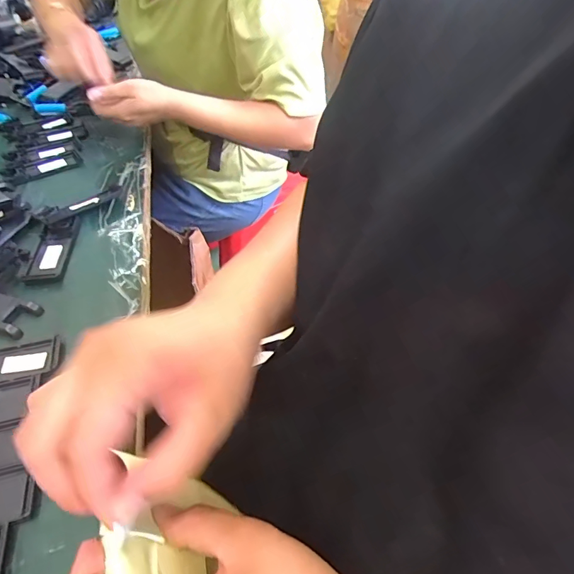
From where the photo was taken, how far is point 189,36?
1.915ft

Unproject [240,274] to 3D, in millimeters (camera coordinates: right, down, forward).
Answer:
(-35, -9, 306)

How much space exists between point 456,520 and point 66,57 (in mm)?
691

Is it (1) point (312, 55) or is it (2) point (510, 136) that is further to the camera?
(1) point (312, 55)

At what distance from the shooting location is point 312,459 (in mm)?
281

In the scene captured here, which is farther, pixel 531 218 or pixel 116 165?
pixel 116 165

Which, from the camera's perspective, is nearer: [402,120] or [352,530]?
[402,120]

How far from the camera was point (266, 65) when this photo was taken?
23.24 inches

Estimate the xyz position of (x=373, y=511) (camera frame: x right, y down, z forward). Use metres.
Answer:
(0.050, 0.130, 0.237)

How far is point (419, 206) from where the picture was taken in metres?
0.20

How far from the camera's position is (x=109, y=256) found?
1.526 ft

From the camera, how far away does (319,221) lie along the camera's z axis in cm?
28.2

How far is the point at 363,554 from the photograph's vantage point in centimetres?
24.6

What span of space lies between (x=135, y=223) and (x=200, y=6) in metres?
0.34

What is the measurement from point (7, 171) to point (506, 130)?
639mm

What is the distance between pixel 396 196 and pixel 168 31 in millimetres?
554

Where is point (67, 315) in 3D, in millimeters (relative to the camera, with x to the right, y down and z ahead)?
(-217, 28, 406)

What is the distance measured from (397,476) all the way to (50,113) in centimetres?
79.2

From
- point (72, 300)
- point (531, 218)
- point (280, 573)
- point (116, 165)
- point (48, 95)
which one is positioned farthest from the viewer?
point (48, 95)

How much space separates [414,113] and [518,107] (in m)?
0.06

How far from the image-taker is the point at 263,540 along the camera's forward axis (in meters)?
0.22

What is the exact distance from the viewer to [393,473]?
22.3cm

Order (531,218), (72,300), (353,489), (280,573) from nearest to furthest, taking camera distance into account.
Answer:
(531,218)
(280,573)
(353,489)
(72,300)
